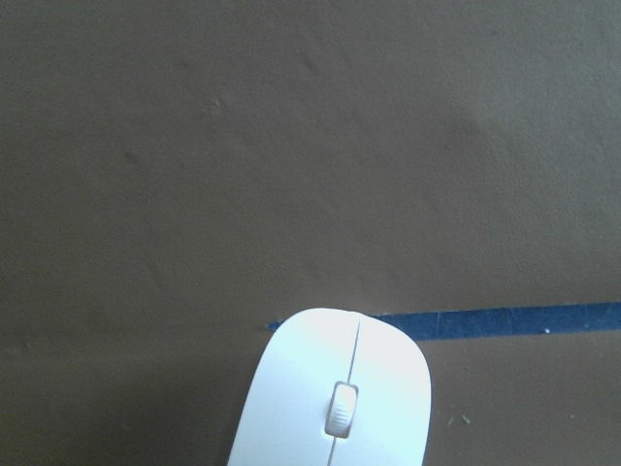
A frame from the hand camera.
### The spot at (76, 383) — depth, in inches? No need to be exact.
Roughly 6 inches.

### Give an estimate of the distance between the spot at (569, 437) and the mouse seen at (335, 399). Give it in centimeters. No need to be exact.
I'd say 9 centimeters.

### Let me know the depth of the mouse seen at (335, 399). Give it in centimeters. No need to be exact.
The mouse seen at (335, 399) sits about 13 centimeters away.

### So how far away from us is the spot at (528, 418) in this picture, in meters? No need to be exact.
0.16 meters, roughly.

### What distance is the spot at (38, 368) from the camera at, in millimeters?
Maybe 155 millimeters.

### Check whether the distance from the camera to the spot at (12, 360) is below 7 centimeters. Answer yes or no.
No

